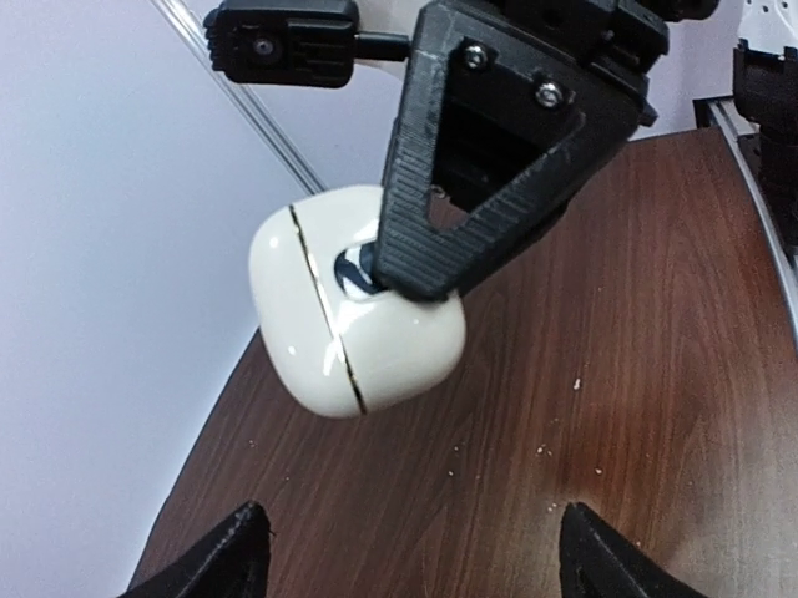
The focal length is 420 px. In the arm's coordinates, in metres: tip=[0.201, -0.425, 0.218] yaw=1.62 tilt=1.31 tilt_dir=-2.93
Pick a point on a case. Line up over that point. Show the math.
Case: at (355, 307)
Going straight down, the gripper lands: below the picture
Offset right in the picture: about 0.013 m
Offset up in the picture: about 0.028 m
Picture right, in the arm's axes = (cos(yaw), sin(yaw)) = (cos(1.62), sin(1.62)) = (-0.049, 0.999)
Picture up, in the arm's axes = (-sin(yaw), cos(yaw)) = (-0.999, -0.049)
Move = offset right * picture right + offset up * picture up = 0.013 * (-0.049, 0.999) + 0.028 * (-0.999, -0.049) = (-0.029, 0.012) m
Goal = tip + move = (0.201, -0.425) + (-0.029, 0.012) = (0.172, -0.413) m
Length of the move = sqrt((-0.029)^2 + 0.012^2) = 0.031 m
Lined up to begin with (within 0.02 m)? 0.031 >= 0.02, so no
